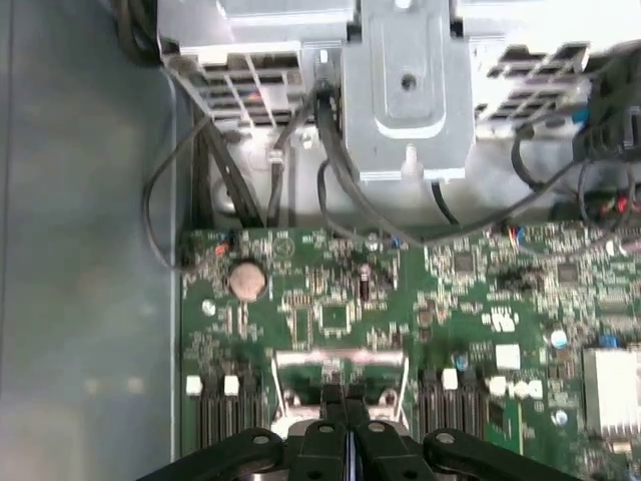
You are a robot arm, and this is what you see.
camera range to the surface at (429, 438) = 0.108m.
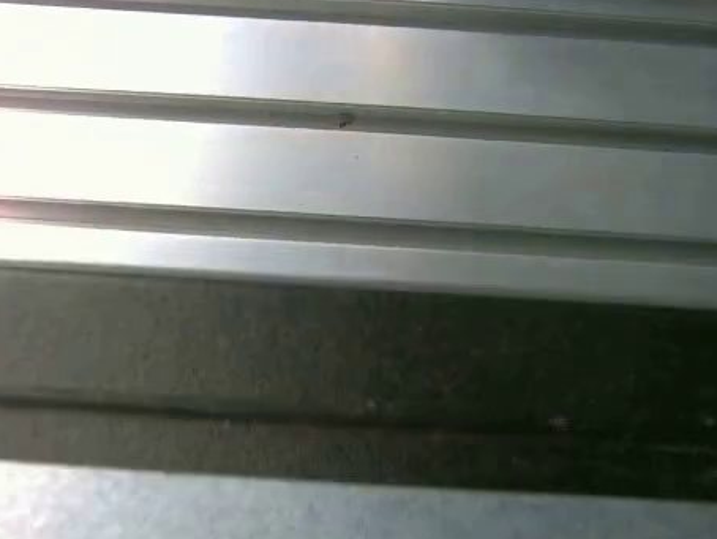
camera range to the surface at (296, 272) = 0.211m.
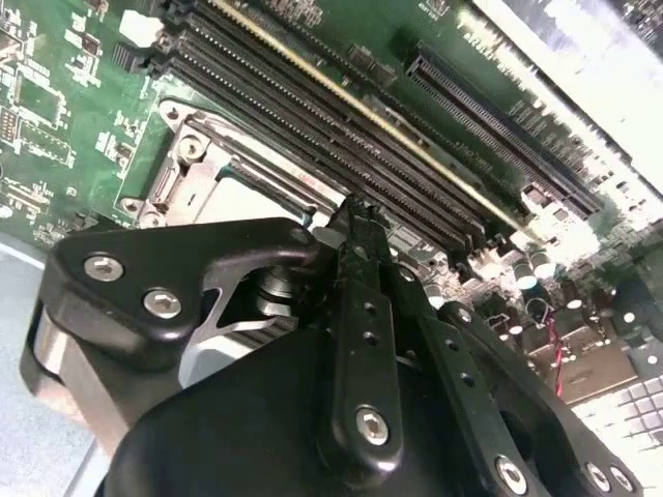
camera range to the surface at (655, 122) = 0.068m.
